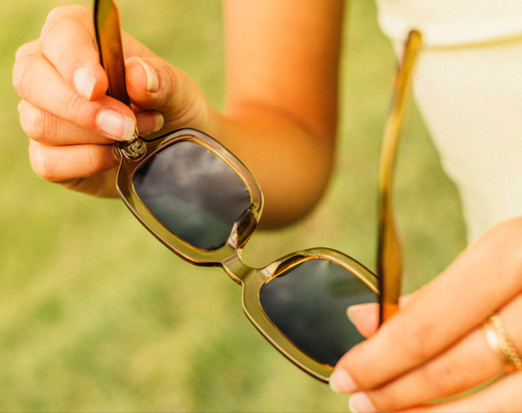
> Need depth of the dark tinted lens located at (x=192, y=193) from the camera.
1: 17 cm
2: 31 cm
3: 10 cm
2
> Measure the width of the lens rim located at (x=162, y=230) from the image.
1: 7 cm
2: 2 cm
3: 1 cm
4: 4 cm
1
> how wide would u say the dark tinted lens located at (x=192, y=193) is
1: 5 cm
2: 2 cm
1
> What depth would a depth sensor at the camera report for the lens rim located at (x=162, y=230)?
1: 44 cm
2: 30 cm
2
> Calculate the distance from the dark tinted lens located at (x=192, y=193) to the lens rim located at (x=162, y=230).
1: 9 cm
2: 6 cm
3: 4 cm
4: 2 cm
4
